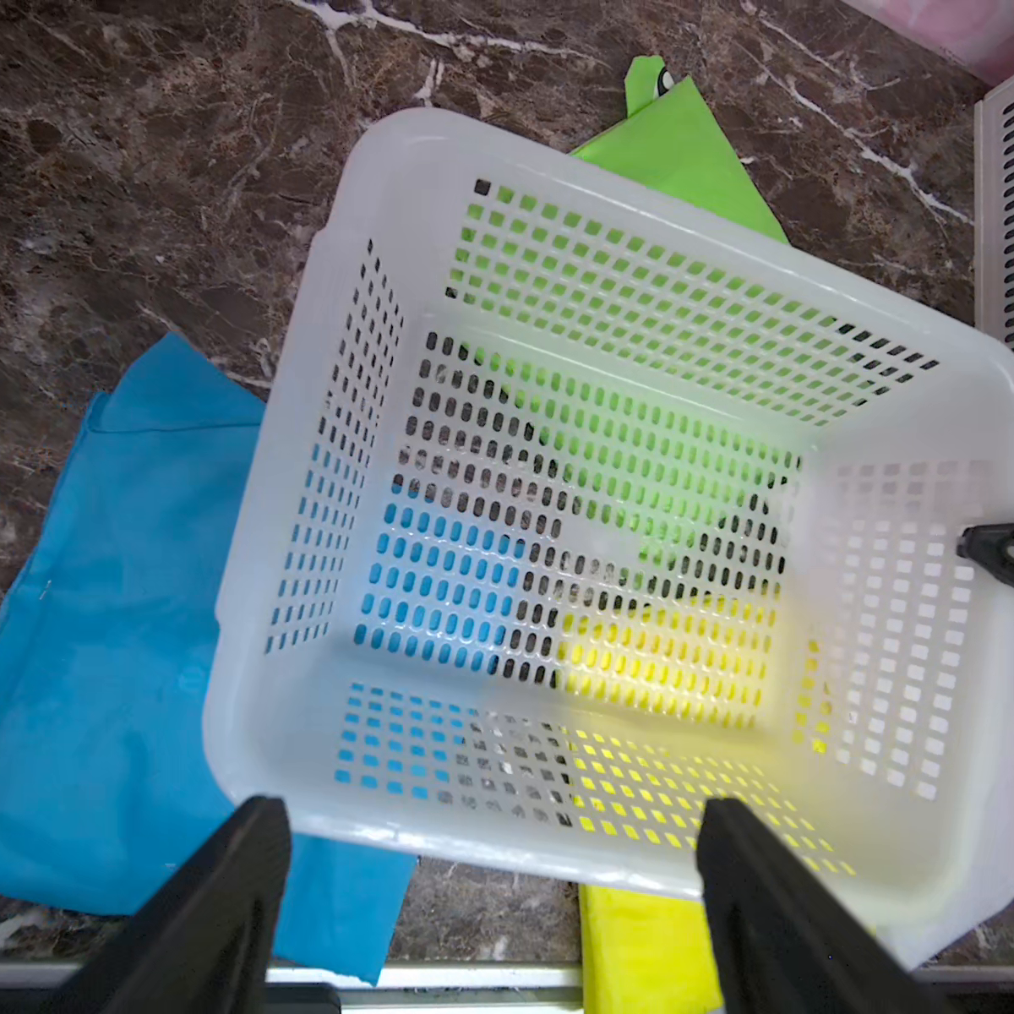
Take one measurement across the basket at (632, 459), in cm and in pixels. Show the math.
Actual size: about 25.8 cm
Edge pixels: (568, 879), (736, 227)
Size in pixels = sqrt((736 - 568)^2 + (879 - 227)^2) = 673 px
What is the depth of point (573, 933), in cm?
34.1
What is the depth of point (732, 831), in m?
0.088
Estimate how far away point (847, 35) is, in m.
0.486
